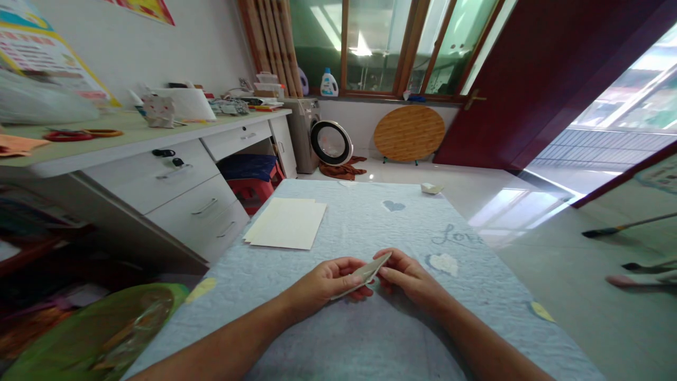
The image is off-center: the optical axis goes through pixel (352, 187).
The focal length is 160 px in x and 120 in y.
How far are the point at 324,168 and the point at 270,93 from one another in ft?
3.11

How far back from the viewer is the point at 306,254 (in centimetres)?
35.4

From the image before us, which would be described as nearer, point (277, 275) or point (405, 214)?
point (277, 275)

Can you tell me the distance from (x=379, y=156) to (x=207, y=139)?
1935 millimetres

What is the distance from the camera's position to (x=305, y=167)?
1.69 metres

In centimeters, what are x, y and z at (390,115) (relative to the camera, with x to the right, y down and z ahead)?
(42.8, -107.9, 184.4)

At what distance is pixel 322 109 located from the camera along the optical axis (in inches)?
72.11

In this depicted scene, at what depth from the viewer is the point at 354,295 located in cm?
26.6

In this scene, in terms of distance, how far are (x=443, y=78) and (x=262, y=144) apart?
214.3 centimetres

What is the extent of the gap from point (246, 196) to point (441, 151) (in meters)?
2.49

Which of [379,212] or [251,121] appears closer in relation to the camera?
[379,212]

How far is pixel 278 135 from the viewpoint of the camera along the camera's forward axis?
1.10m

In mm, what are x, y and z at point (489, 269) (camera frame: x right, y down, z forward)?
(290, 230, 348)

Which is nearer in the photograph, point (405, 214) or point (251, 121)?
point (405, 214)

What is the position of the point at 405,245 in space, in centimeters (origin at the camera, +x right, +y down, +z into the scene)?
(12.7, 18.2, 39.3)

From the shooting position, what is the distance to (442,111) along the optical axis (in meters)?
1.83

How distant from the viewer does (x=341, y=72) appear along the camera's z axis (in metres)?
1.71

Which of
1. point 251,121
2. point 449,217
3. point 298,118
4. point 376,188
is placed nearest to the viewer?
point 449,217

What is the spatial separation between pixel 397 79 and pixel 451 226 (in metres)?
2.10

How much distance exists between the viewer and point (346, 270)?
0.28 m

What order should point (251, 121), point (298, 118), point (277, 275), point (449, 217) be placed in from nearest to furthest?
point (277, 275), point (449, 217), point (251, 121), point (298, 118)

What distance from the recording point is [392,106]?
1.89m

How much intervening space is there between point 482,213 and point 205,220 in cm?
515.0
